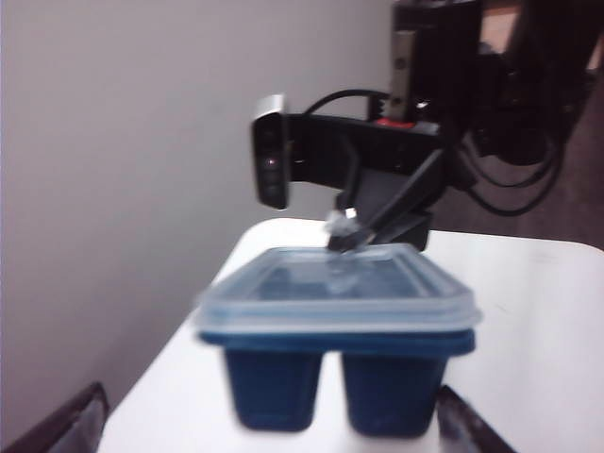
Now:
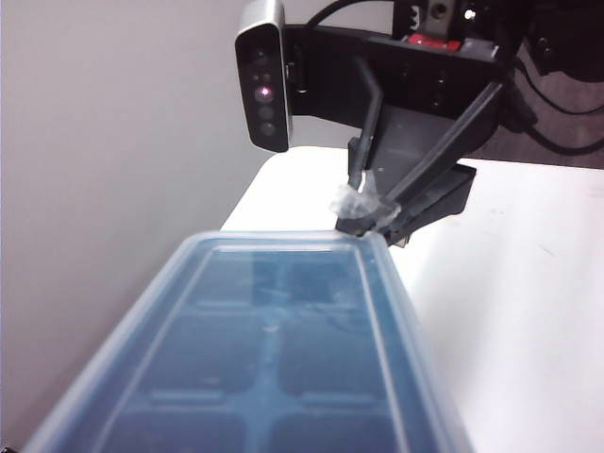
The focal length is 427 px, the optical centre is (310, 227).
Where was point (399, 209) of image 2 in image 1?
moved
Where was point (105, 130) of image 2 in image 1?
[91, 202]
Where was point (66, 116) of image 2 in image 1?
[56, 189]
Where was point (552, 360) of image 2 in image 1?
[516, 403]
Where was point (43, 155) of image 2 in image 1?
[31, 225]
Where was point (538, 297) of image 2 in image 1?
[500, 348]
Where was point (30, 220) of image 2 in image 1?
[12, 288]
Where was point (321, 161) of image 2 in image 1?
[300, 231]
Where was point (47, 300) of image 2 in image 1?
[20, 371]
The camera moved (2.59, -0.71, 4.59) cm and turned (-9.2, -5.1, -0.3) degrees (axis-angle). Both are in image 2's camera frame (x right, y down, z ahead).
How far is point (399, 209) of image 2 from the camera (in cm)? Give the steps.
Match in image 1: it moved, so can't triangulate
Depth by eye ≈ 17.7 cm
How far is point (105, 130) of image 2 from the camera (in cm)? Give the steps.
Match in image 1: (91, 202)
Lens distortion: small
Corrected for the turn = (91, 202) rotated by (9.2, 5.1, 0.3) degrees = (133, 133)
Disparity in x = 133 - 105 = 28 px
Pixels from centre = 133 - 310 = -177 px
Depth = (focal length × move right - pixels from centre × move ahead) / disparity = (427 × 2.59 - (-177) × 4.59) / 28 = (1105.93 - (-812.43)) / 28 = 1918.36 / 28 = 68.5 cm
